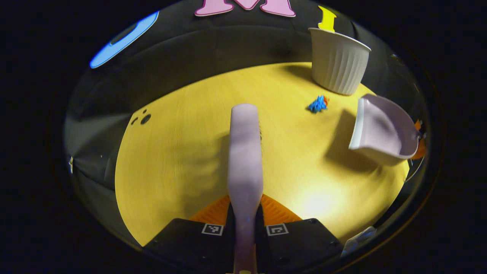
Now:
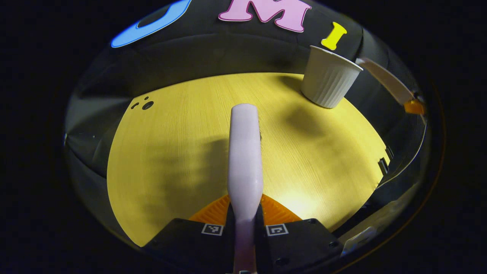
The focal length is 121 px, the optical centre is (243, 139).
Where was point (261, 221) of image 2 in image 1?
on the gripper
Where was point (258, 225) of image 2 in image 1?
on the gripper
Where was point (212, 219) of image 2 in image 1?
on the gripper
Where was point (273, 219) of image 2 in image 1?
on the gripper
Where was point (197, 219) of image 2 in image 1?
on the gripper
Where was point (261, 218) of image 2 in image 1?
on the gripper
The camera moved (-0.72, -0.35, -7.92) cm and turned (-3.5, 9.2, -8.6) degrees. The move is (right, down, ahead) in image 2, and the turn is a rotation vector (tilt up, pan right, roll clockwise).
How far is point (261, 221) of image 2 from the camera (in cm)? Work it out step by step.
Match in image 1: it moves with the camera, so can't triangulate
Estimated depth ≈ 8.0 cm
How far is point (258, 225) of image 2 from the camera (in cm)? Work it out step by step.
Match in image 1: it moves with the camera, so can't triangulate
Estimated depth ≈ 7.6 cm
